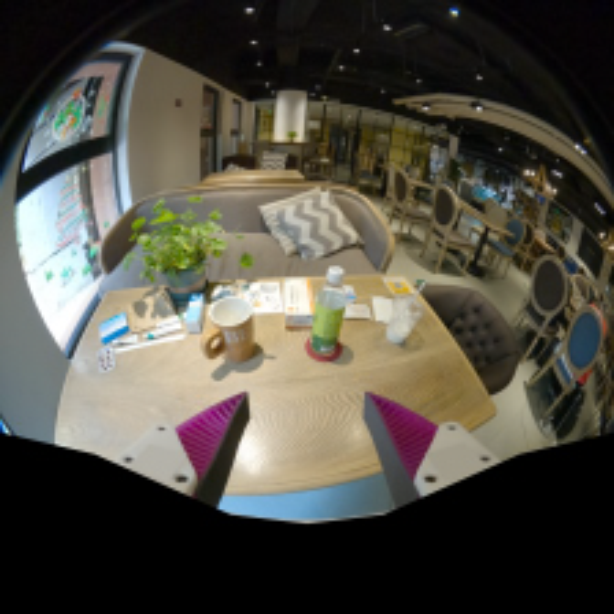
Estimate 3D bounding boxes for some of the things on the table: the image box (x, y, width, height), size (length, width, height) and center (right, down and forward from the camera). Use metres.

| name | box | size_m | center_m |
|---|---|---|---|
| brown mug | [200, 296, 55, 66] | [0.121, 0.097, 0.127] | [-0.162, 0.067, 0.498] |

